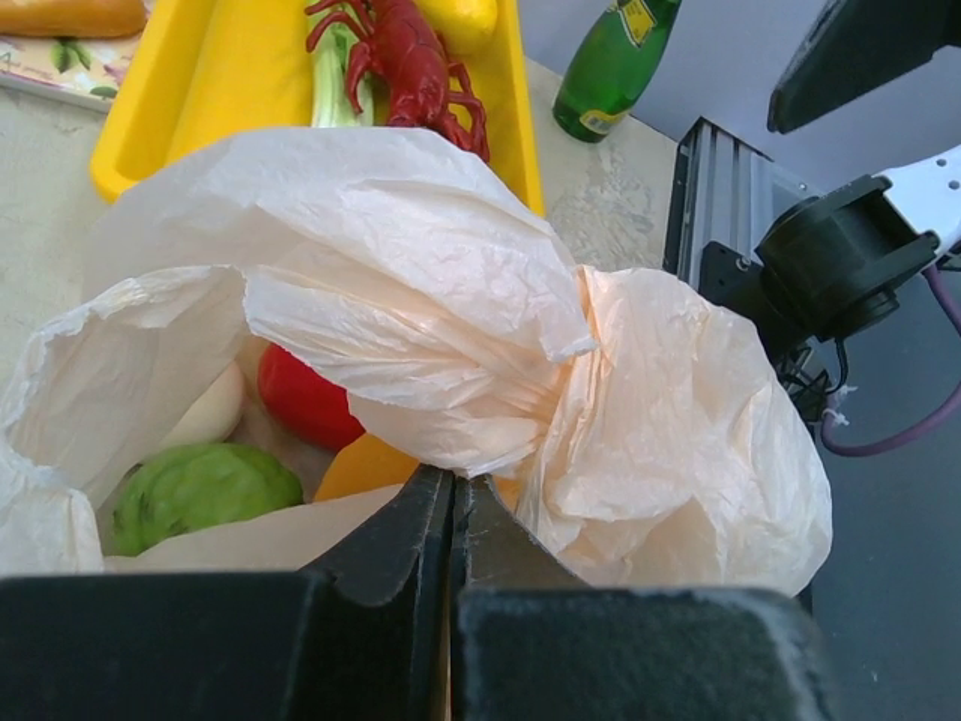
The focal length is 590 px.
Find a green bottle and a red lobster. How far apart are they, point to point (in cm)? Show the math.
Green bottle: pixel (613, 63), depth ≈ 48.3 cm
Red lobster: pixel (409, 60), depth ≈ 41.2 cm
Gap in the image plane ≈ 16.4 cm
Depth gap = 48.3 − 41.2 = 7.1 cm
Straight-line distance = √(gap in the image plane² + depth gap²) = √(16.4² + 7.1²) = 17.9 cm
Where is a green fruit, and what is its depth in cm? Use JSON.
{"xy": [195, 493], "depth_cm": 21.6}
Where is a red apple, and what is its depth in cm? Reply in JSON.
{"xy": [308, 398], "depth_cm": 28.0}
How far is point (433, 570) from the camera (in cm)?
8.0
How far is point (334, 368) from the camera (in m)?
0.106
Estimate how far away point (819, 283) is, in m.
0.361
